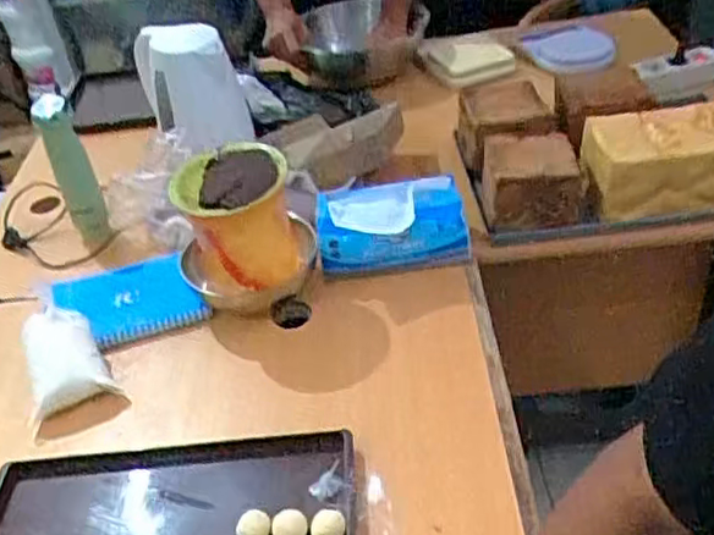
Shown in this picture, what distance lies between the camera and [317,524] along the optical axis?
2.313 ft

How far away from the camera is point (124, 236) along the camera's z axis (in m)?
1.098

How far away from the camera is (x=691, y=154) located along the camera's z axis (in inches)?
38.74

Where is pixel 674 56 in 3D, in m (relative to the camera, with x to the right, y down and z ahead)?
(0.541, -0.360, 1.339)

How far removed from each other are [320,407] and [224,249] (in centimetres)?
21.1

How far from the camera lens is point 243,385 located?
853 millimetres

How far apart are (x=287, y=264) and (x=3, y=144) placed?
189.3 centimetres

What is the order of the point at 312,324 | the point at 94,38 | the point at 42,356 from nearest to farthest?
the point at 42,356, the point at 312,324, the point at 94,38

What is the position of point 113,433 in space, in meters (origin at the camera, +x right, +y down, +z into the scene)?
(-0.265, 0.180, 0.839)

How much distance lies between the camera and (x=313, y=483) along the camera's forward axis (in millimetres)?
749

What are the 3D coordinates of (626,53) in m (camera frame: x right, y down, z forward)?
(0.474, -0.377, 1.377)

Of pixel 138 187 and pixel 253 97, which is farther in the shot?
pixel 253 97

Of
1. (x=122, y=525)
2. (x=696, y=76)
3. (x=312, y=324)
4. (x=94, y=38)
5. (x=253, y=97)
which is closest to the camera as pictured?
(x=122, y=525)

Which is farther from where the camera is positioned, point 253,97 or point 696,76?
point 696,76

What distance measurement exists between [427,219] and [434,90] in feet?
1.573

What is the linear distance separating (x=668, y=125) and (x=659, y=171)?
73 millimetres

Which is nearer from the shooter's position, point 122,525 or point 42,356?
point 122,525

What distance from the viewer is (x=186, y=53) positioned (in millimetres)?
1072

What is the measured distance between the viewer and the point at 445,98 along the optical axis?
1.373 metres

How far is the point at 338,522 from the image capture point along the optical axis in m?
0.709

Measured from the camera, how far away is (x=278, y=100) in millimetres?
1236

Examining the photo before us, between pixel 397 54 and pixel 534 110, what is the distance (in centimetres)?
42.1

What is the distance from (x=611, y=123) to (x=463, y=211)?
0.774ft
